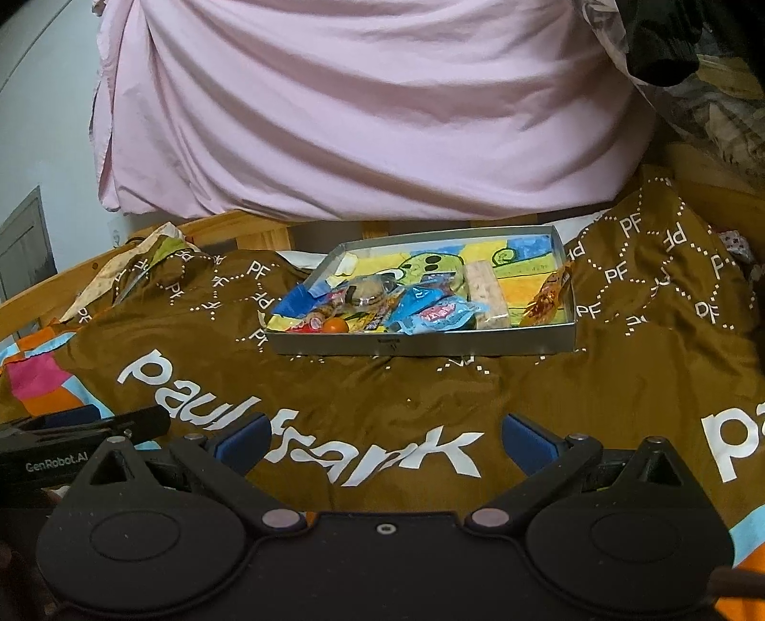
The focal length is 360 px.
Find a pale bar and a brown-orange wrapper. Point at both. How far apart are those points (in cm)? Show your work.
Pale bar: pixel (486, 291), depth ≈ 37.1 cm
Brown-orange wrapper: pixel (549, 296), depth ≈ 32.2 cm
Offset across the image ≈ 5.3 cm
Depth offset = 37.1 − 32.2 = 4.9 cm
Distance = √(offset across the image² + depth offset²) = √(5.3² + 4.9²) = 7.2 cm
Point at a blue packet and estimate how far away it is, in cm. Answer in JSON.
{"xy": [430, 313], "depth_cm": 34.8}
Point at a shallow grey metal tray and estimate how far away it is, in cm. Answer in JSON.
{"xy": [421, 343], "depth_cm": 34.9}
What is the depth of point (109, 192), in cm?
59.3
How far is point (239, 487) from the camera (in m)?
0.065
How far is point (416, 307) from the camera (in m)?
0.373
